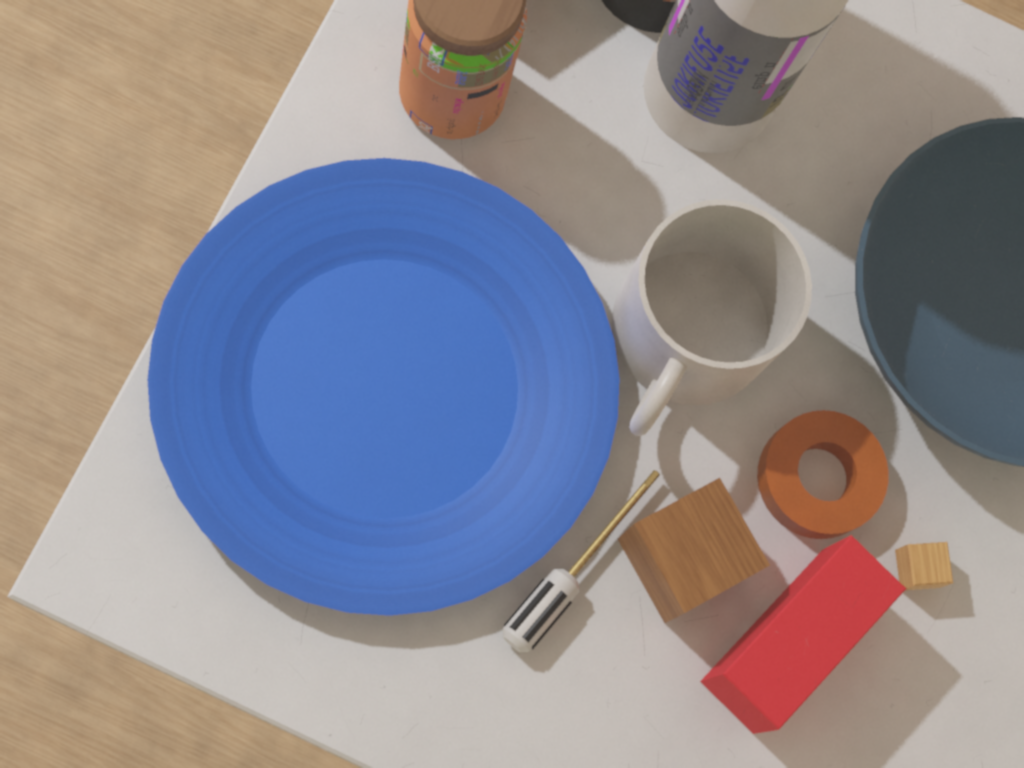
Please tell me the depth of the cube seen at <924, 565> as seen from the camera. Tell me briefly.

The estimated depth of the cube seen at <924, 565> from the camera is 89.2 cm.

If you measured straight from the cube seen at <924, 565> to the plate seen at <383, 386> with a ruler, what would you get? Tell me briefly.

The distance from the cube seen at <924, 565> to the plate seen at <383, 386> is 29.9 cm.

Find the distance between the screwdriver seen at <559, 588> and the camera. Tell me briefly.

The camera sees the screwdriver seen at <559, 588> at a depth of 87.2 cm.

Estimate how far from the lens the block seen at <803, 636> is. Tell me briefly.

The block seen at <803, 636> lies at roughly 84.4 cm from the camera.

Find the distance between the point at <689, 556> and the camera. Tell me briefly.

The point at <689, 556> sits 85.0 cm from the camera.

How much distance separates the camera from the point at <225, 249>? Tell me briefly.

In camera coordinates, the point at <225, 249> has a depth of 89.6 cm.

